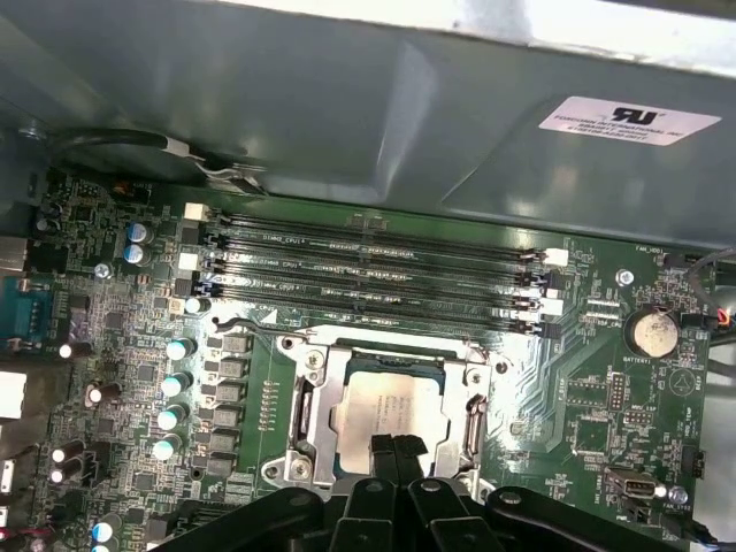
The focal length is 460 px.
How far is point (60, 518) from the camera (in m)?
0.18
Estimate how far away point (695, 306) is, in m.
0.21
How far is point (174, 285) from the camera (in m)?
0.20
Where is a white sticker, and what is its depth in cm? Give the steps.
Position in the image: (581, 115)
Edge pixels: (553, 111), (696, 131)
Span in pixels = sqrt((696 - 553)**2 + (131 - 111)**2) = 144 px
Physical span ~ 3.1 cm
Depth = focal length * physical span / span in pixels = 460 * 3.1 / 144 = 9.9 cm
